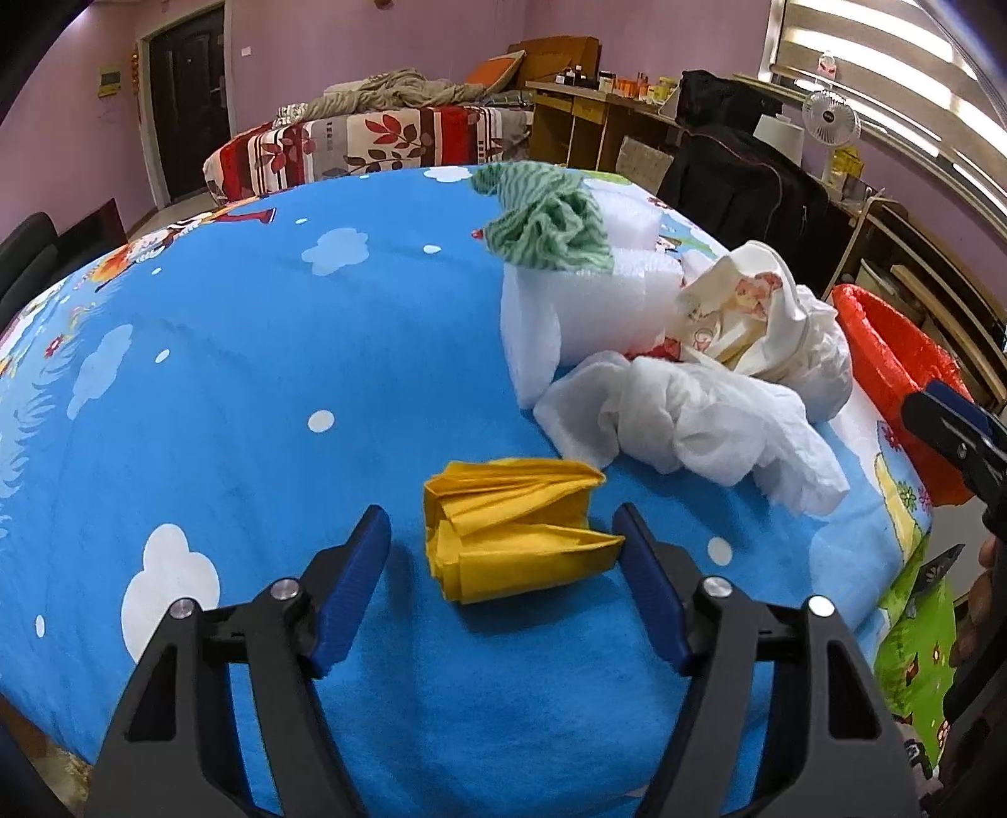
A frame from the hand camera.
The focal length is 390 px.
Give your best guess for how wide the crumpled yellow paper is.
approx. 51mm
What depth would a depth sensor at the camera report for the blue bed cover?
approx. 171mm
